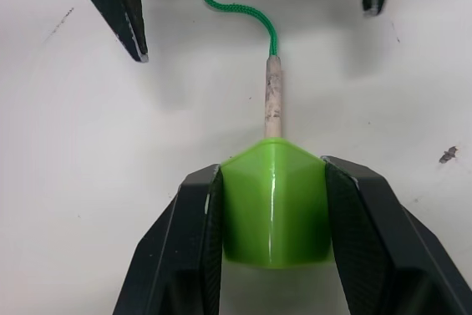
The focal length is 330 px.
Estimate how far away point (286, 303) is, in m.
0.086
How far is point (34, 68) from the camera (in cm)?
12.5
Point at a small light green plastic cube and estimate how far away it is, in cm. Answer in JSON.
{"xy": [273, 201], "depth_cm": 8.1}
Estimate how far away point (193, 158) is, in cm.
10.6
